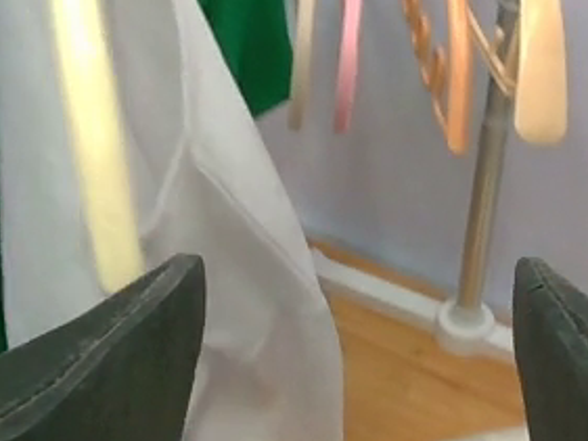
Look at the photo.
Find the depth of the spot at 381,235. about 91.4 centimetres
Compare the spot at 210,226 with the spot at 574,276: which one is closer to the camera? the spot at 210,226
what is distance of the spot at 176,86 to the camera about 34.0 centimetres
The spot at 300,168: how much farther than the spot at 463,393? about 21.6 centimetres
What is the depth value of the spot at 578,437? about 9.8 centimetres
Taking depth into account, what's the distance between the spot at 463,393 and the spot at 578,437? about 65.6 centimetres
